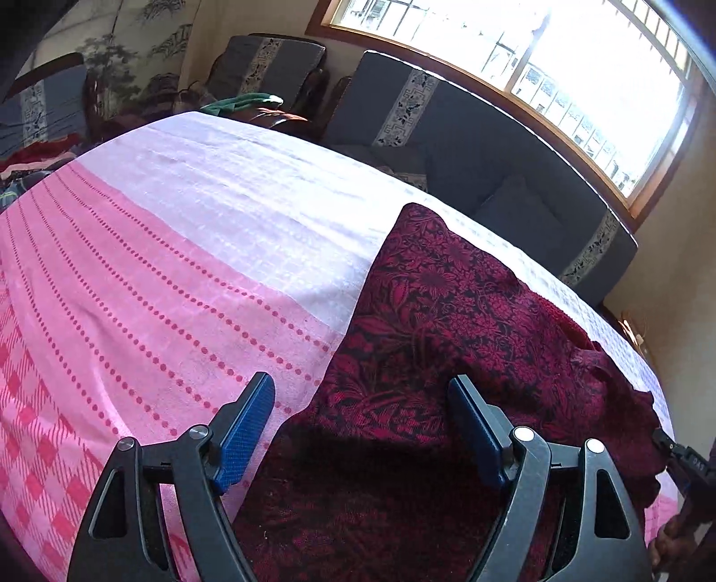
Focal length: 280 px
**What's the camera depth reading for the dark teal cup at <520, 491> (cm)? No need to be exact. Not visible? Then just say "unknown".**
unknown

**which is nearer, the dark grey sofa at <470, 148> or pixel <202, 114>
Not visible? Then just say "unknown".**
pixel <202, 114>

